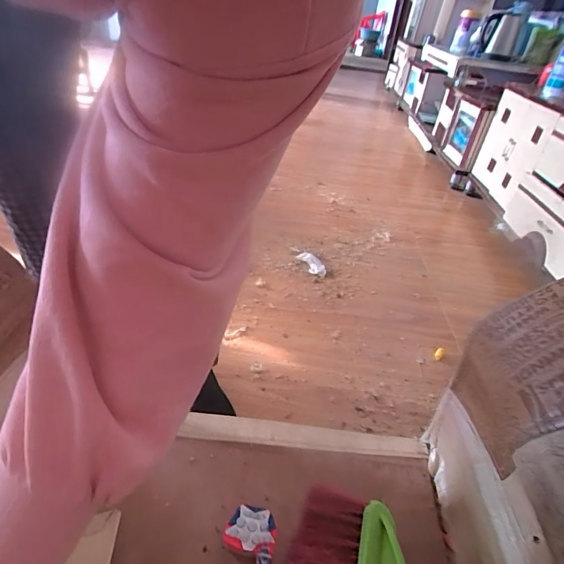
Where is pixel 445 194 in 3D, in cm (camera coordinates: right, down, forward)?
(85.5, -46.0, 203.1)

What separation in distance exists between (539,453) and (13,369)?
1.866 ft

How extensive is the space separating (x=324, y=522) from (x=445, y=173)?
6.632 ft

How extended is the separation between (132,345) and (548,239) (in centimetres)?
138.5

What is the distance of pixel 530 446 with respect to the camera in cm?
34.6

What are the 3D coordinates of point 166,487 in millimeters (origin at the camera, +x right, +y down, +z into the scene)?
(-151, 268, 507)

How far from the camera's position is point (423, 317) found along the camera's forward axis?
112.2 cm

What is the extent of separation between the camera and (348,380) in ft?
2.884

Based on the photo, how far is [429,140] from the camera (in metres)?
2.439

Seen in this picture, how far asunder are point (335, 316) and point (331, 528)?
632 mm

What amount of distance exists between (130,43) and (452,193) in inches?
84.52

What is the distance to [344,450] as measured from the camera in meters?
0.578

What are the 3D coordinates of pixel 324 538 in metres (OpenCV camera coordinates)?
(0.048, 0.289, 0.440)

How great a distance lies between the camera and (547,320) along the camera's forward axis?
16.29 inches

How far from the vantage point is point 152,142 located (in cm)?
20.4

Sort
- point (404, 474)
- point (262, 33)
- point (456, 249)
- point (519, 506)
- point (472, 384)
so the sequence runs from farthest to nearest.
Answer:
1. point (456, 249)
2. point (404, 474)
3. point (472, 384)
4. point (519, 506)
5. point (262, 33)

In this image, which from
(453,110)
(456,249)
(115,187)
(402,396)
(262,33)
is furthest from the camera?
(453,110)

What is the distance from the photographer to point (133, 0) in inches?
7.12

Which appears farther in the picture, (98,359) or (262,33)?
(98,359)

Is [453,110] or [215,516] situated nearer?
[215,516]

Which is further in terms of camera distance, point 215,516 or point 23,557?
point 215,516

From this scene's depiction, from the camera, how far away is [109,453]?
0.238m

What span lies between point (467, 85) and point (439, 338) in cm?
204.7
